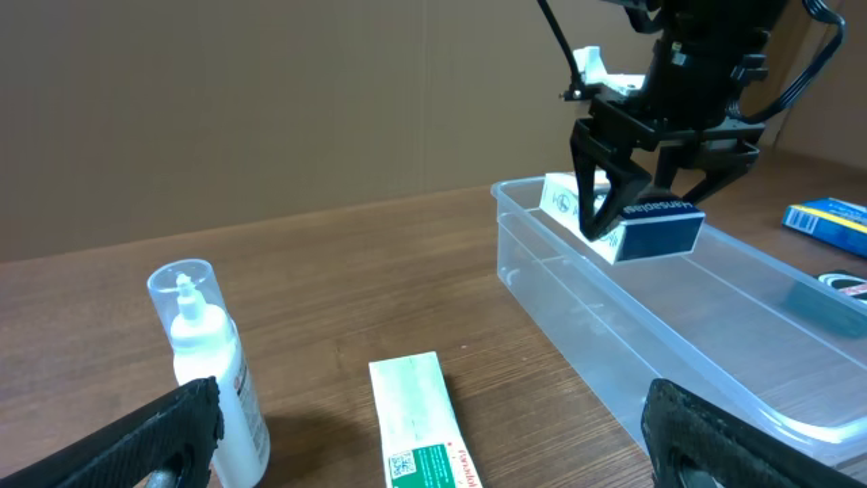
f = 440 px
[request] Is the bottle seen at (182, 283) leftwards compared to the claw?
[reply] Yes
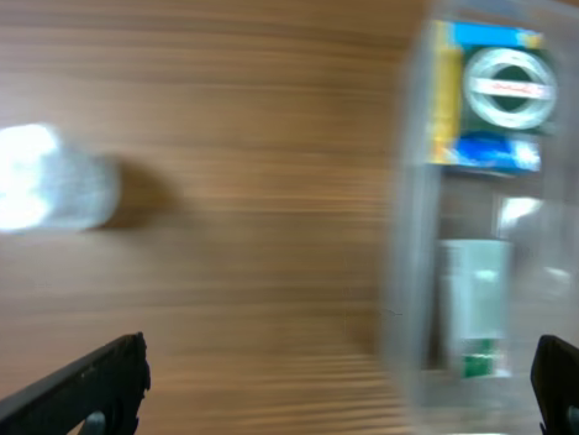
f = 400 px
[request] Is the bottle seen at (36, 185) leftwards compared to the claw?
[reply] Yes
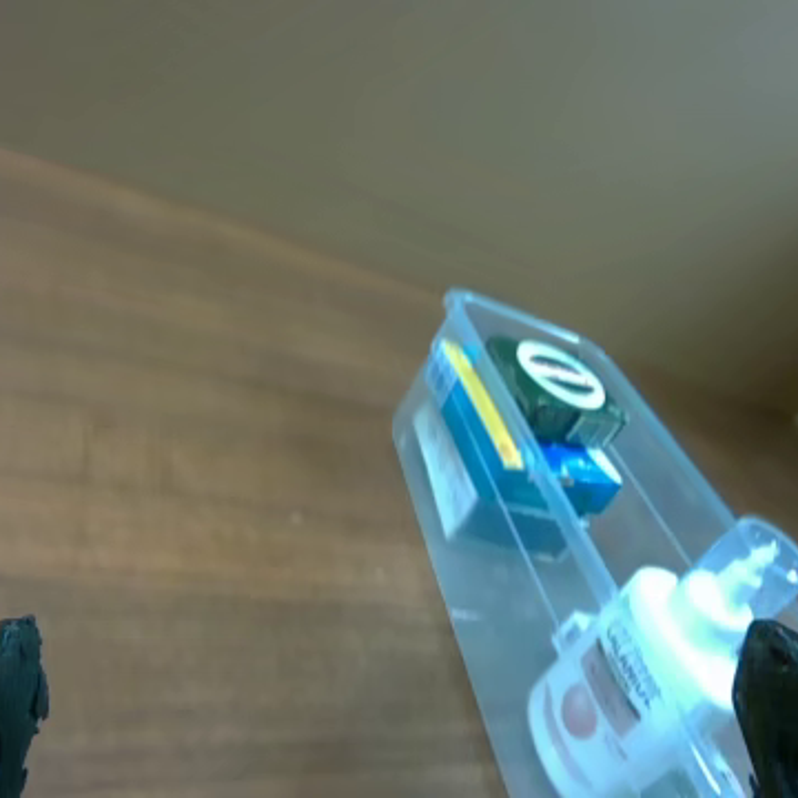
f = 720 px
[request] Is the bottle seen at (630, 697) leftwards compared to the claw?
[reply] No
